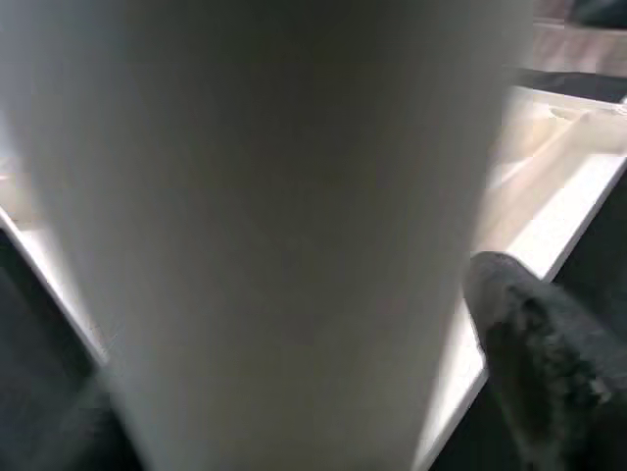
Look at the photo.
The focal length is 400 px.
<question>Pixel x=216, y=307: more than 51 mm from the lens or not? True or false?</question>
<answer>True</answer>
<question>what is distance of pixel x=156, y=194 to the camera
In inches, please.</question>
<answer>Roughly 2.7 in.</answer>
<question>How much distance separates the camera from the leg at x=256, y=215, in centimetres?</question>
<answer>Roughly 7.0 cm.</answer>
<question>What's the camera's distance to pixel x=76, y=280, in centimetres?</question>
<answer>Somewhere near 8.8 cm.</answer>
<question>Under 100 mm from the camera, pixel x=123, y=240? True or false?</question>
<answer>True</answer>
